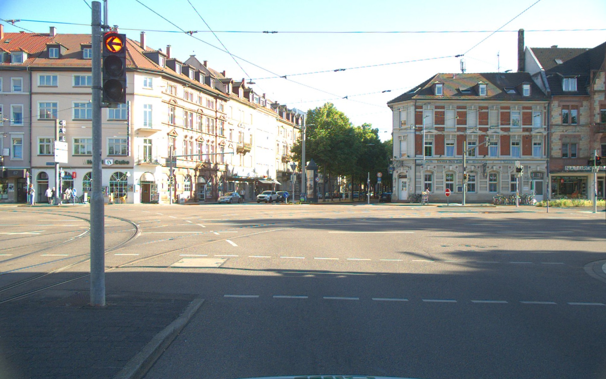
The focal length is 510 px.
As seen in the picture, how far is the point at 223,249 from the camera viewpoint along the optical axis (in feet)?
38.3

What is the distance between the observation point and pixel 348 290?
754 cm

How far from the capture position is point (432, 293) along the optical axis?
7432 mm

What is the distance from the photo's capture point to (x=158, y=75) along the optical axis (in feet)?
192

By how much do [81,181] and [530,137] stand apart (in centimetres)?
5089

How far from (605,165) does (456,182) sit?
16.2 m

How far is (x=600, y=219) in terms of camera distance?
23510 mm

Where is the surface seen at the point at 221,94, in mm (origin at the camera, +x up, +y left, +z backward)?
(12688, 12599, -74043)

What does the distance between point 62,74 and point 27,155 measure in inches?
375

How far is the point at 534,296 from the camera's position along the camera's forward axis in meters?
7.43

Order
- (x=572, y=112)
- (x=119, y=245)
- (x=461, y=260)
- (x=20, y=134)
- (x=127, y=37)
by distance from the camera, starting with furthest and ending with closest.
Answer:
(x=572, y=112) → (x=20, y=134) → (x=119, y=245) → (x=461, y=260) → (x=127, y=37)

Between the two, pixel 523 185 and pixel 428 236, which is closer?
pixel 428 236

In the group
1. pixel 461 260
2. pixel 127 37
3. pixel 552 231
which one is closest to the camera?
pixel 127 37

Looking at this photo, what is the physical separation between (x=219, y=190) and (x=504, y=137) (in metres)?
39.0

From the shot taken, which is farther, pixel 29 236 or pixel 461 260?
pixel 29 236

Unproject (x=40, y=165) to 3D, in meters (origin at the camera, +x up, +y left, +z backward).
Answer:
(2.24, 29.95, -56.99)

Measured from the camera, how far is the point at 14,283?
24.9 feet

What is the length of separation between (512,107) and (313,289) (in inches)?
2228

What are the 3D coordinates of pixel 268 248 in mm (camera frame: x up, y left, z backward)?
(-1402, 942, -12080)

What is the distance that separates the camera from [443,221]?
2227 centimetres

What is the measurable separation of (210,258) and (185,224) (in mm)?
9641

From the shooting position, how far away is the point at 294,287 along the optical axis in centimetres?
769
